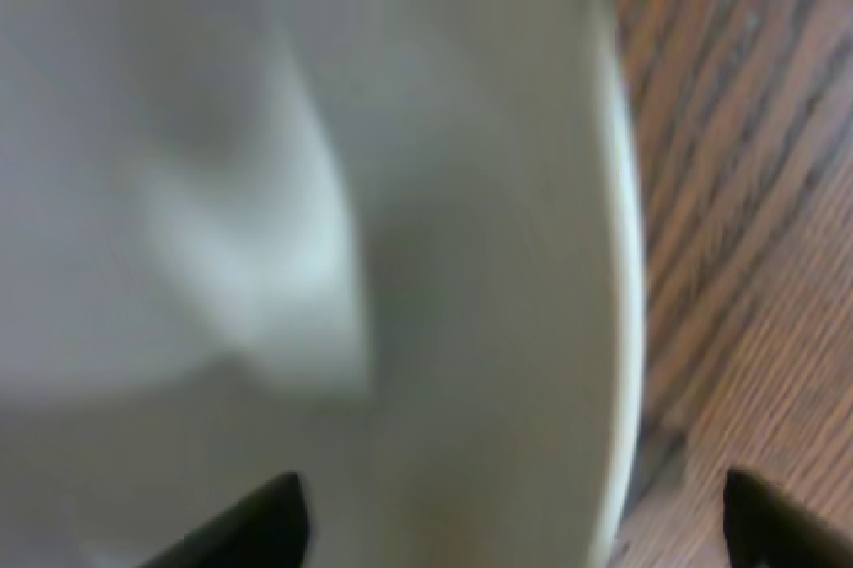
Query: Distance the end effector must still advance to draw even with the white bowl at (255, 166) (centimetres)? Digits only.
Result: 2.0
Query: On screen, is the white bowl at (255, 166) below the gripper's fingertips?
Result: no
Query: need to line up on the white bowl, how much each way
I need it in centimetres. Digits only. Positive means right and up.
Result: -4.1, 5.4
